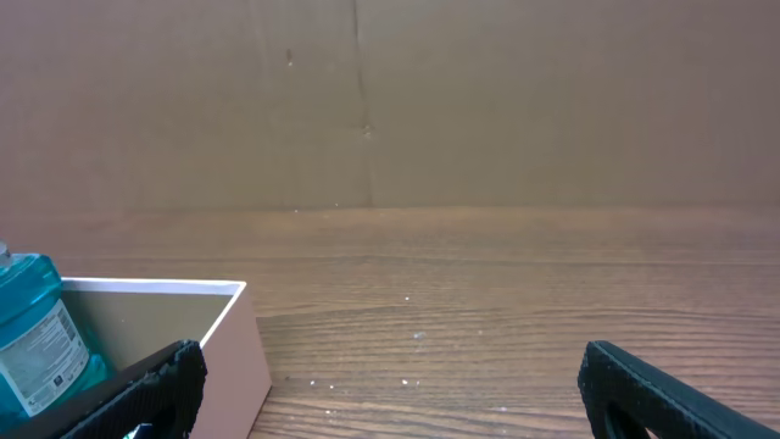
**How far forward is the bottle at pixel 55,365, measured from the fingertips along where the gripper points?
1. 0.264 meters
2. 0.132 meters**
2.

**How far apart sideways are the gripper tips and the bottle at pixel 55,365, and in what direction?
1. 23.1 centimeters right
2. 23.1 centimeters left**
2.

